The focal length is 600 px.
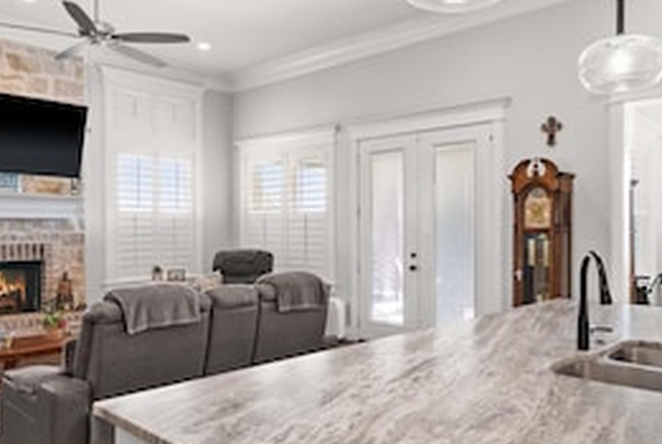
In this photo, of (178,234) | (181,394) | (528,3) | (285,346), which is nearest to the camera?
(181,394)

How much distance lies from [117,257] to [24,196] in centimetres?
120

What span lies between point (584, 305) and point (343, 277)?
4.67 metres

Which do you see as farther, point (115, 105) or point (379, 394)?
point (115, 105)

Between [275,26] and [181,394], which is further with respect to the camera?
[275,26]

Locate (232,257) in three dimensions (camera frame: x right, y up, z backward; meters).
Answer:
(-1.11, -0.44, -7.12)

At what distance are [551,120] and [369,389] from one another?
154 inches

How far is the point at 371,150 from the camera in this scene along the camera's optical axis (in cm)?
642

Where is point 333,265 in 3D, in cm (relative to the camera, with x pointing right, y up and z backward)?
(7, -51, -684)

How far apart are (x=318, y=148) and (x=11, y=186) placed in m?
3.17

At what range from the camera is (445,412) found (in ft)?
4.72

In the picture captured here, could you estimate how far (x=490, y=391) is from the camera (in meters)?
1.61

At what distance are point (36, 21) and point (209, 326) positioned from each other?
4468mm

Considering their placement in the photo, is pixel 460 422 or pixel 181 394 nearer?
pixel 460 422

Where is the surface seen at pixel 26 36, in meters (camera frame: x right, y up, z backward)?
(-3.04, 1.85, -6.46)

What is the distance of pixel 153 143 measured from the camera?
7.47m

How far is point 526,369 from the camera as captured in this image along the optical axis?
1843mm

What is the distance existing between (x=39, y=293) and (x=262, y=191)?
275 cm

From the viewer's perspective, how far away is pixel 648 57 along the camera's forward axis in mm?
2577

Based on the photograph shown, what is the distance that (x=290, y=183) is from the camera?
739 centimetres

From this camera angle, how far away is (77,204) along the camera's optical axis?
6.73m

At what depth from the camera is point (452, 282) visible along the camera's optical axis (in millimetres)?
5690

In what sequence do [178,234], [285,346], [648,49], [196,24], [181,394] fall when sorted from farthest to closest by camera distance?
1. [178,234]
2. [196,24]
3. [285,346]
4. [648,49]
5. [181,394]
